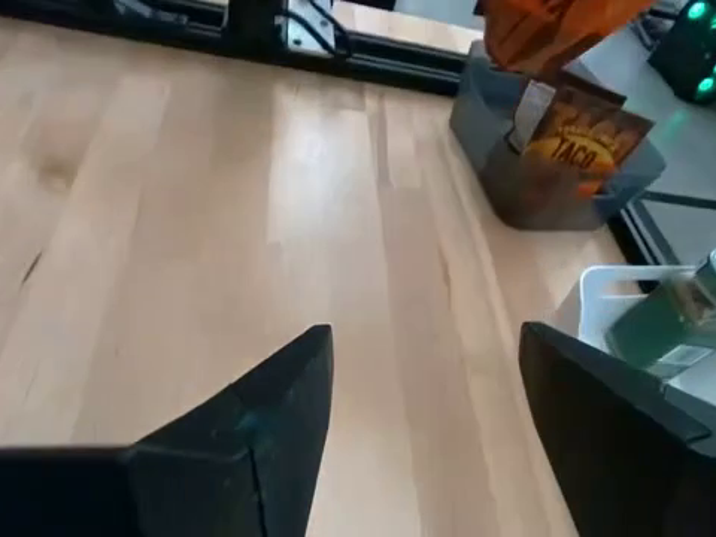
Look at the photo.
Q1. Does the TCP fall short of the green-labelled spice jar after 40 centimeters along its heading? Answer in JSON.
A1. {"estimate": false}

Q2. How far do I shift left or right to line up with the green-labelled spice jar? [cm] Answer in JSON. Count right as positive.
A2. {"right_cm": 19.7}

